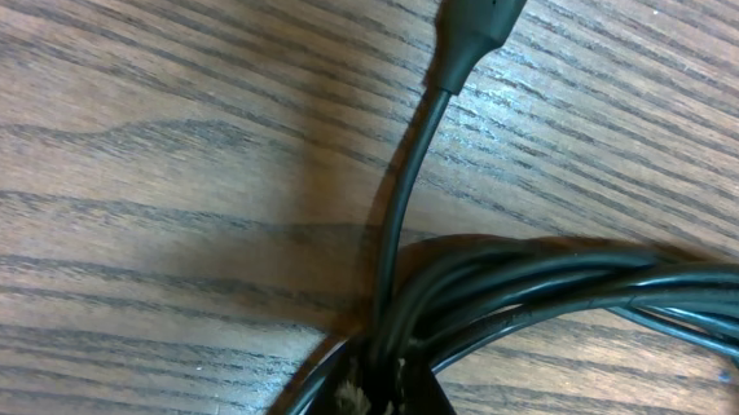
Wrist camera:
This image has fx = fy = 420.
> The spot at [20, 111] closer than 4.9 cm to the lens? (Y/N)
N
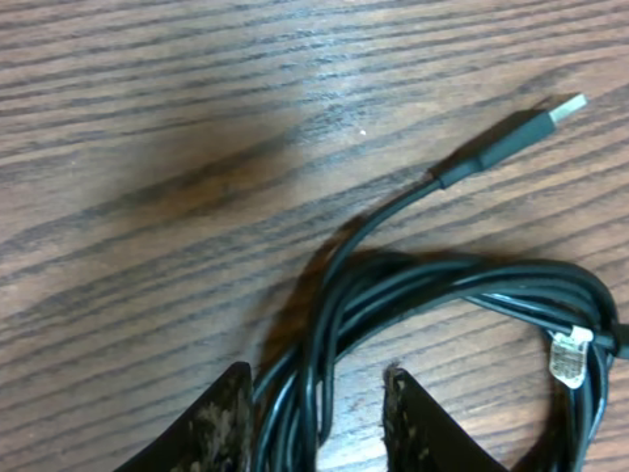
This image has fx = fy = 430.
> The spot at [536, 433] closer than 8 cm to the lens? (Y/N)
N
